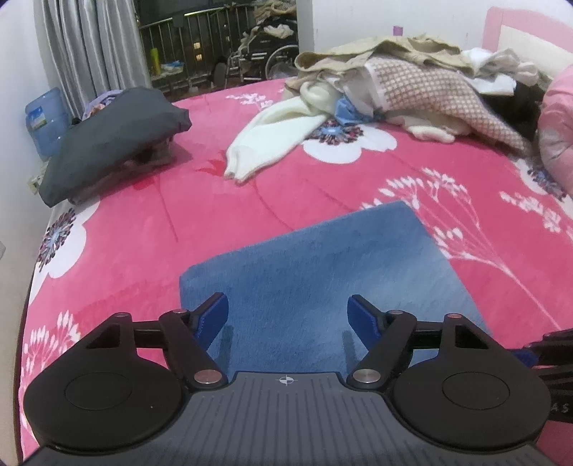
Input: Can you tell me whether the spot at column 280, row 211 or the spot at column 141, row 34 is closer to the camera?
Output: spot at column 280, row 211
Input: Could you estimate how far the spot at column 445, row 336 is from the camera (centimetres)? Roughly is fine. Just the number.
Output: 8
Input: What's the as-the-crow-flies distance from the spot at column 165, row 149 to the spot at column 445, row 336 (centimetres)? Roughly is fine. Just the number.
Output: 51
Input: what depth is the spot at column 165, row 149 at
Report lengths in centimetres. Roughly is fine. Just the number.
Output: 45
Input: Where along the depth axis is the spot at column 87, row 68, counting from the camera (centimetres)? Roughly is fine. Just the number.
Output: 99
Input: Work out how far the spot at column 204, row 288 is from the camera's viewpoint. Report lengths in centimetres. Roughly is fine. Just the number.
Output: 20
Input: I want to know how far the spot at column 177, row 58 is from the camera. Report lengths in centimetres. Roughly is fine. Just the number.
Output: 244
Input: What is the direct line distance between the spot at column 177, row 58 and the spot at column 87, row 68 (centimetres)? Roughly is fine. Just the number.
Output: 183
